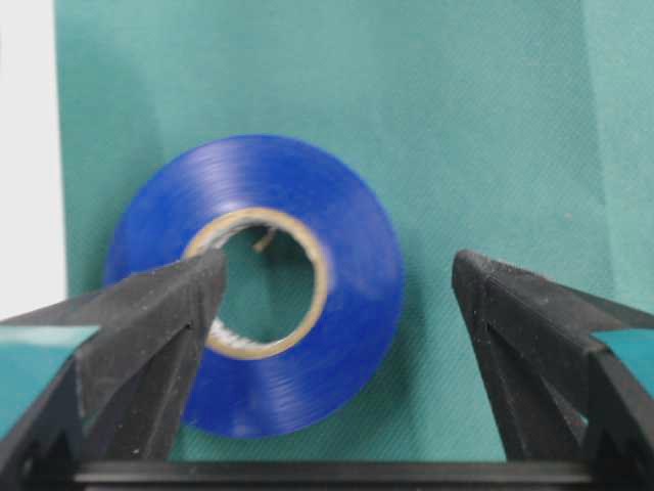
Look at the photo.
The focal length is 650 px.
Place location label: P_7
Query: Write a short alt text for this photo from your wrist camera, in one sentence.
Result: A roll of blue tape lies on a green cloth between the robot's gripper fingers.
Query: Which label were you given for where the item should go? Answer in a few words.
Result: P_7
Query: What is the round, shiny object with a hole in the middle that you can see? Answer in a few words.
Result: A roll of tape
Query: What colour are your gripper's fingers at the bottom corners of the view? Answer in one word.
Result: Black
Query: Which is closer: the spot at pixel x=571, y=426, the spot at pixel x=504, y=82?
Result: the spot at pixel x=571, y=426
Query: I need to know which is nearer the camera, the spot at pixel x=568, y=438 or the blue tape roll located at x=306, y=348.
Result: the spot at pixel x=568, y=438
